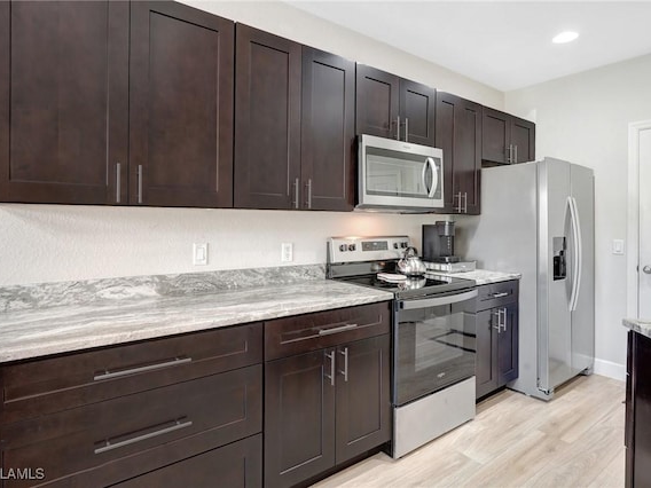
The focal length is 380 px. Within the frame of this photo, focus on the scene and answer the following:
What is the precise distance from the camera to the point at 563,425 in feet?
8.26

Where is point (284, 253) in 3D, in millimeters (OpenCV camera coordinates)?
(-263, 63, 2492)

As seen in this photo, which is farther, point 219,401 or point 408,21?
point 408,21

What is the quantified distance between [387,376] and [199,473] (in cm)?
106

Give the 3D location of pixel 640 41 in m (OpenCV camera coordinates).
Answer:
(2.38, -1.53, 2.86)

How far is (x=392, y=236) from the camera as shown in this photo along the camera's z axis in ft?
10.1

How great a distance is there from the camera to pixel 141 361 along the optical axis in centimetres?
138

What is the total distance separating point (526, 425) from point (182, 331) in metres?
2.33

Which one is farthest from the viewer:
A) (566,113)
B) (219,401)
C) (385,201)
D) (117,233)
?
(566,113)

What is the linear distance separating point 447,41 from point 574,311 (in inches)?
93.8

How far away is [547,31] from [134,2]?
270 centimetres

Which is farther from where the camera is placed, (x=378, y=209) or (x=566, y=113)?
(x=566, y=113)

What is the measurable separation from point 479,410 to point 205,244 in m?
2.22

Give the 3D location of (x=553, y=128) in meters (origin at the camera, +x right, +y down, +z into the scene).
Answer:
(2.18, -1.10, 3.63)

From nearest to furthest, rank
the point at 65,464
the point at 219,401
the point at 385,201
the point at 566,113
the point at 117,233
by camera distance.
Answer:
the point at 65,464, the point at 219,401, the point at 117,233, the point at 385,201, the point at 566,113

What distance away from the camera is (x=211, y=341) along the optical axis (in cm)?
153

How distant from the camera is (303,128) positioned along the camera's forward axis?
7.06ft

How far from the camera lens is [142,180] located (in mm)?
1667

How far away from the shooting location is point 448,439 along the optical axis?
2.36 meters

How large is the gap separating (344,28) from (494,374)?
9.07 ft

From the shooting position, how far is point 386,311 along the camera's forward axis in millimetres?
2121

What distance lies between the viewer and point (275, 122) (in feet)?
6.71

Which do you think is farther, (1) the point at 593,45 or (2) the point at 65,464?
(1) the point at 593,45
